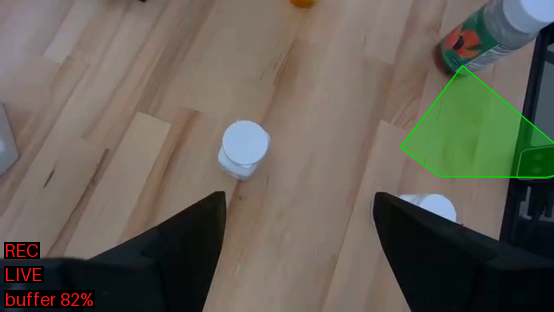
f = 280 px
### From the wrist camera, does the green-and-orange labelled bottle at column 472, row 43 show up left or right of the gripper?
right

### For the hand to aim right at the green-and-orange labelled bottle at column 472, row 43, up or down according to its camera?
up

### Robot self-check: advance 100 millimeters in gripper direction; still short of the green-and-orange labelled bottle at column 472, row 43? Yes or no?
yes

